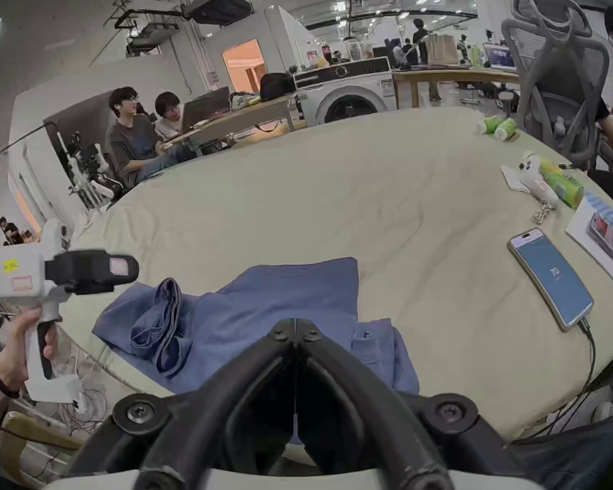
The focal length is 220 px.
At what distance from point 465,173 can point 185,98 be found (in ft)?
21.748

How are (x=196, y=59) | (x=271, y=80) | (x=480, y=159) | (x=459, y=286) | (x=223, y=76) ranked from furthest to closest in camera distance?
(x=223, y=76)
(x=196, y=59)
(x=271, y=80)
(x=480, y=159)
(x=459, y=286)

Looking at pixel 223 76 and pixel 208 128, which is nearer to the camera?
pixel 208 128

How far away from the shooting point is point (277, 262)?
0.325 metres

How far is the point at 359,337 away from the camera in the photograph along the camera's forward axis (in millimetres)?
187

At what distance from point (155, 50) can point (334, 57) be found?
244.13 inches

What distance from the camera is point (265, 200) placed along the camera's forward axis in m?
0.484

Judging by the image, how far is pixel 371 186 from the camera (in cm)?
41.7

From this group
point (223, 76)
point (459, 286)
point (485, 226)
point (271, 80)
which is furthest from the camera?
point (223, 76)

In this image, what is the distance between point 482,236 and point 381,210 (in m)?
0.166

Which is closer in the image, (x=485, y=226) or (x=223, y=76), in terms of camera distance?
(x=485, y=226)

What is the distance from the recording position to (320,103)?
116.5 centimetres

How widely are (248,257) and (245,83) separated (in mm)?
6581

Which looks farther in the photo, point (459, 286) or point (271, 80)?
point (271, 80)

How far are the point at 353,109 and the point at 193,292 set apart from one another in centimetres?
134.0

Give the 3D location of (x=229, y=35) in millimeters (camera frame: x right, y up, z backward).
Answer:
(-1979, 5490, -3890)

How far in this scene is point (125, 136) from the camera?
1.138 meters

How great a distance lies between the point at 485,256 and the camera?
232 millimetres

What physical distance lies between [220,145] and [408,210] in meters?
1.819

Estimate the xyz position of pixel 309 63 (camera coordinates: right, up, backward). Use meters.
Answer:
(0.040, 1.183, -1.143)

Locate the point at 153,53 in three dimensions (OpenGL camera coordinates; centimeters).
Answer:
(-405.1, 501.4, -347.2)

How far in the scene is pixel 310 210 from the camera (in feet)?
1.343

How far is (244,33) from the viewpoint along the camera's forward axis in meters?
3.868
